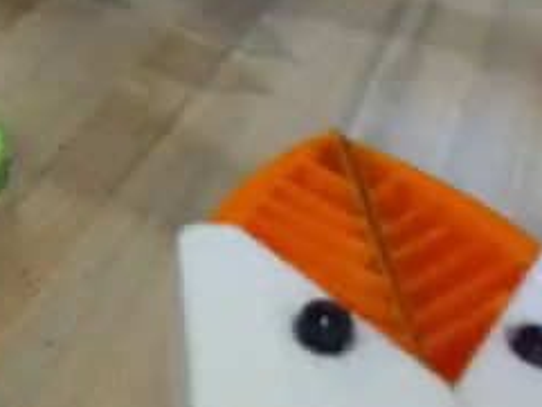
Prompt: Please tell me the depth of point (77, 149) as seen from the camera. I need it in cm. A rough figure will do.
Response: 44

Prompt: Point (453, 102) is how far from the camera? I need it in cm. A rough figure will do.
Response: 54

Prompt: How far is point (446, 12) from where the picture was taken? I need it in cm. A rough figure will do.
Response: 63

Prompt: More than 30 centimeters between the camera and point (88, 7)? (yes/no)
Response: Yes.

